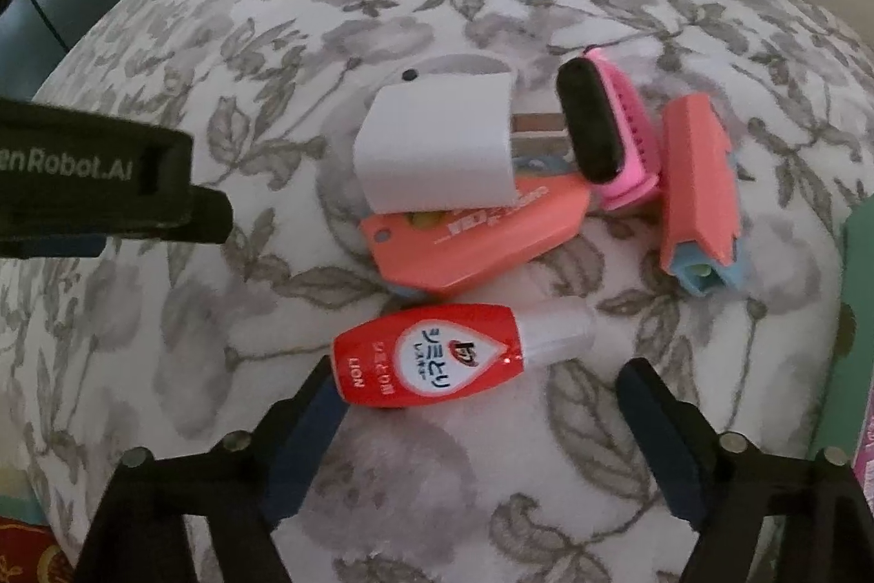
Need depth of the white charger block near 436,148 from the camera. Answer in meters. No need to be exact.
Its depth is about 0.10 meters.
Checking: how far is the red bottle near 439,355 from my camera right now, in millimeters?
The red bottle near 439,355 sits about 99 millimeters away.
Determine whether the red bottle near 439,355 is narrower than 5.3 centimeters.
yes
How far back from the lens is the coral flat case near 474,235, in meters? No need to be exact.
Estimated at 0.11 meters.
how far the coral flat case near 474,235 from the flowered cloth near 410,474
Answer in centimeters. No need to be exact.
roughly 8 centimeters
